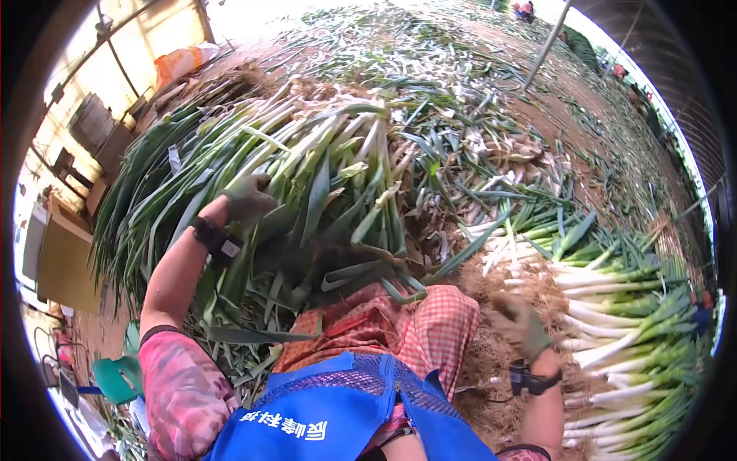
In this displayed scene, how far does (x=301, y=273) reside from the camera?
1.616 feet

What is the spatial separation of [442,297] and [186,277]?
20.58 inches

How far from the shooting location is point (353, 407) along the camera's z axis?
0.190m

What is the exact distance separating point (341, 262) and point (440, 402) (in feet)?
1.315

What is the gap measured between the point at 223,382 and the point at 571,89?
4.305m

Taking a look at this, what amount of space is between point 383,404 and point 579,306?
0.557 meters

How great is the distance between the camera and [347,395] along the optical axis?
0.212 metres

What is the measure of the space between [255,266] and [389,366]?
33.6cm

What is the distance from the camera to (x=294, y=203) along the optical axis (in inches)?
18.76

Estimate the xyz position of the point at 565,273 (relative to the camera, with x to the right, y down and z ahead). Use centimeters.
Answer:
(55.1, 10.7, 50.7)

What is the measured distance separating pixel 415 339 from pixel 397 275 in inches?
9.17

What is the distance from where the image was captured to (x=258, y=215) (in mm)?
387

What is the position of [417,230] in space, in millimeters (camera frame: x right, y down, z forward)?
(189, -28, 1009)

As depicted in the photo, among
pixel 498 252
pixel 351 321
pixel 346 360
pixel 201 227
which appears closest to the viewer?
pixel 201 227

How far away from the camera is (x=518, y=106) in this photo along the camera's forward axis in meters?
1.441

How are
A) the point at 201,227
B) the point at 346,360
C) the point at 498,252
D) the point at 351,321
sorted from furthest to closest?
1. the point at 498,252
2. the point at 351,321
3. the point at 346,360
4. the point at 201,227

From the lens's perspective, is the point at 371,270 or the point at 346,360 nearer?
the point at 346,360

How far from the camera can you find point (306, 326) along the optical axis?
1.739ft

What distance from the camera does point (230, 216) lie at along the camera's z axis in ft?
1.081

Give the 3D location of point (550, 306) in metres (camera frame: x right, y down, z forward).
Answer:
(0.434, 0.172, 0.440)

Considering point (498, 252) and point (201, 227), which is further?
point (498, 252)

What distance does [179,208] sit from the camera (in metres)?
0.436

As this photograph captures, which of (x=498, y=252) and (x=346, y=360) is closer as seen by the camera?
(x=346, y=360)
